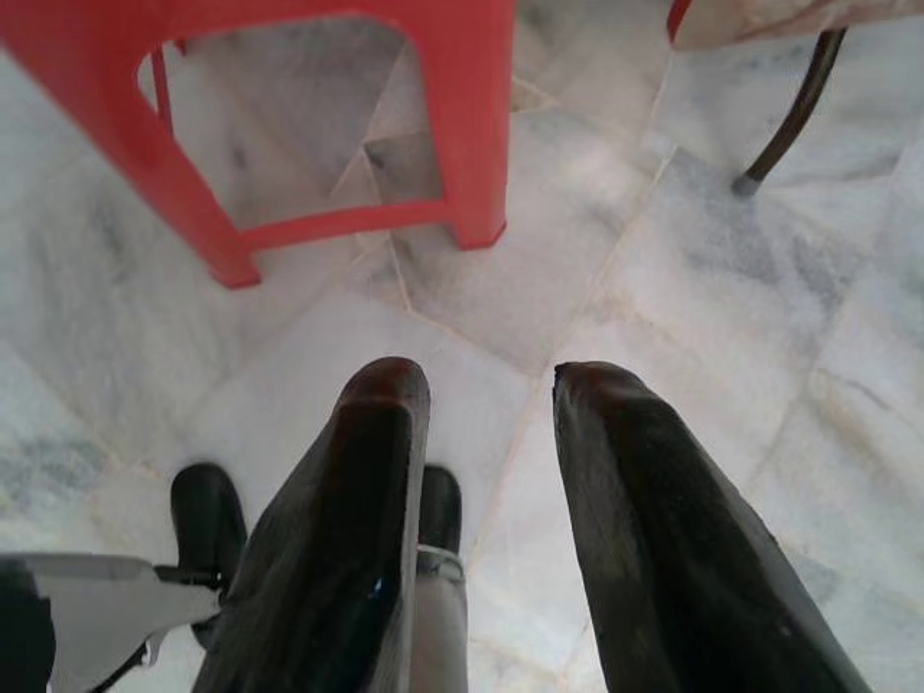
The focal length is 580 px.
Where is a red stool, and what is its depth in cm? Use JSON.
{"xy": [84, 49], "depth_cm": 29.4}
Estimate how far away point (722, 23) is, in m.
0.456
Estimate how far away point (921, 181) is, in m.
0.731
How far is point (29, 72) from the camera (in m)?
0.300
